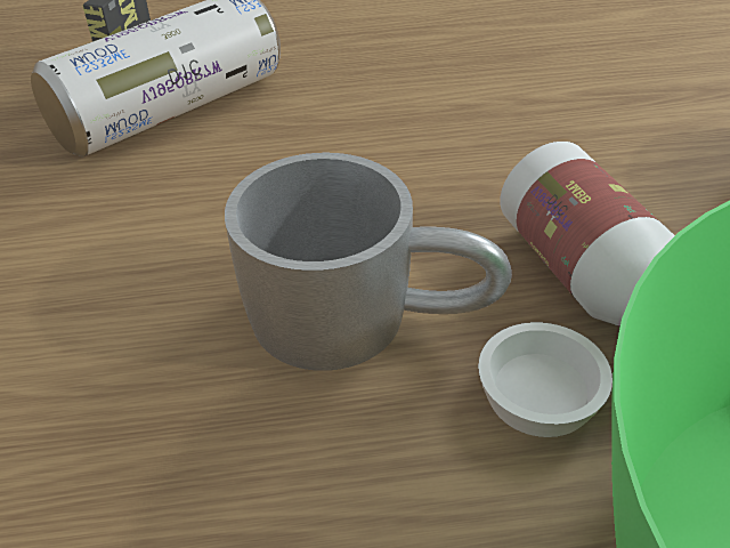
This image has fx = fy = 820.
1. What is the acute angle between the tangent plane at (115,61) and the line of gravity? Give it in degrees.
~59 deg
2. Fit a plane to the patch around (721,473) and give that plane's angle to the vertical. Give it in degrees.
~90 deg
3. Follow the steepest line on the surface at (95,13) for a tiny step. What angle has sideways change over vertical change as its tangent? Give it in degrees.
~1 deg
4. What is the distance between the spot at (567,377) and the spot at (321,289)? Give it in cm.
~10.6 centimetres
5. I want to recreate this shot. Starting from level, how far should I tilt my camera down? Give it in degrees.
~43 deg
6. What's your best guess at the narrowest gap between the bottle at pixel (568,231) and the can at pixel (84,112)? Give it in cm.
~18.0 centimetres
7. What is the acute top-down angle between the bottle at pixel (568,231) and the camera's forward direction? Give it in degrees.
~21 deg
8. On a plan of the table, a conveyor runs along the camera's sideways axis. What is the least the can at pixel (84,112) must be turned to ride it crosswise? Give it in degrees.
~50 deg
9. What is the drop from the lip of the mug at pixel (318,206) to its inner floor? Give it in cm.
~5.5 centimetres
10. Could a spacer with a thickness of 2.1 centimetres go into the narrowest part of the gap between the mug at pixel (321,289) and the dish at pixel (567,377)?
No
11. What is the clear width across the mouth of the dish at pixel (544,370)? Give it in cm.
~4.2 centimetres
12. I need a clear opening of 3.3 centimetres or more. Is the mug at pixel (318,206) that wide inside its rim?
Yes
